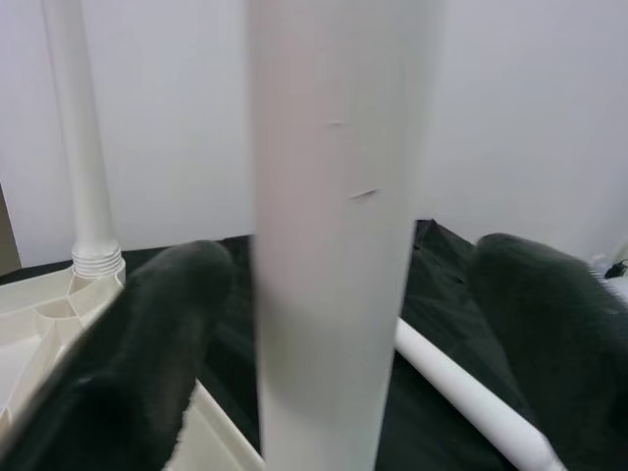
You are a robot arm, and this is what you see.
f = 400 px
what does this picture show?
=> it shows a gripper's view of a white pole up close, with more white plastic parts on a black surface behind it.
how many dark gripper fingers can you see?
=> there are two dark gripper fingers.
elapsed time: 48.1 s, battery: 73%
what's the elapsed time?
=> 48.1 s
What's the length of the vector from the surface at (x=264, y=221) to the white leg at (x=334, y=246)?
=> 0.7 inches
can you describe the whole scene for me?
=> a thick white pole stands upright close to the camera, between two dark, blurry gripper fingers. behind it, another white pole stands in a pale plastic piece on the left, and one more lies on a black covering to the right. the background is a plain, light-coloured wall.
